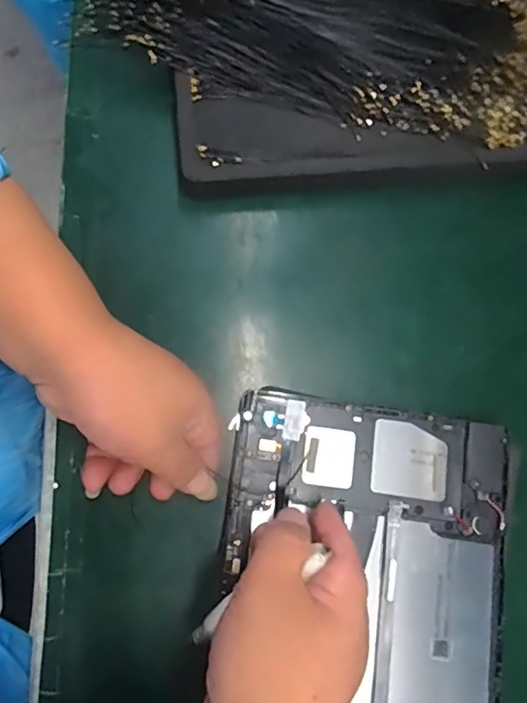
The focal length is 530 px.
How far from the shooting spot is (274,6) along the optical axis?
35.1 cm

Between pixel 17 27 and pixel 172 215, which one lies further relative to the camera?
pixel 17 27

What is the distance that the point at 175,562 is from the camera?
0.292 meters

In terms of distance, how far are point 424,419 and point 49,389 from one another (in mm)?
205

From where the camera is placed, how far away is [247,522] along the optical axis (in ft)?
0.934

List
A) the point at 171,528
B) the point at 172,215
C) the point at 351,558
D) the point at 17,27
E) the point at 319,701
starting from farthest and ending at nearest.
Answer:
1. the point at 17,27
2. the point at 172,215
3. the point at 171,528
4. the point at 351,558
5. the point at 319,701

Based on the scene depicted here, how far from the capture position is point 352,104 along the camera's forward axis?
348 mm

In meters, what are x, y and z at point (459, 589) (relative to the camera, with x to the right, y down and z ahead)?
(0.105, 0.128, 0.286)

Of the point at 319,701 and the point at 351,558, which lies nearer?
the point at 319,701

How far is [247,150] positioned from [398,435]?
19.7 centimetres

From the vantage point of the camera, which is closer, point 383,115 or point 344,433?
point 344,433

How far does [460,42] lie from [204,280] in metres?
0.227

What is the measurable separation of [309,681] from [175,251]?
0.791 feet

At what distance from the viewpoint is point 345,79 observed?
0.348 meters

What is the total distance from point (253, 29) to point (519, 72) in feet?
0.564

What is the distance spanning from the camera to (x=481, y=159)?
34.6cm

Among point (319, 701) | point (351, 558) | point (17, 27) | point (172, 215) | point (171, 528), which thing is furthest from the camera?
point (17, 27)

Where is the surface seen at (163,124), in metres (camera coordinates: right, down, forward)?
(-0.063, -0.142, 0.334)

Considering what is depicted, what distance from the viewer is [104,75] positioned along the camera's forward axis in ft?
1.121

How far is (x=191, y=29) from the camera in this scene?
340mm

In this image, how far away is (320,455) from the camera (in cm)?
29.7

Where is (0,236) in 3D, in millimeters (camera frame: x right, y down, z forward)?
(-114, -50, 222)

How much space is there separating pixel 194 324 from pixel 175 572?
148 millimetres
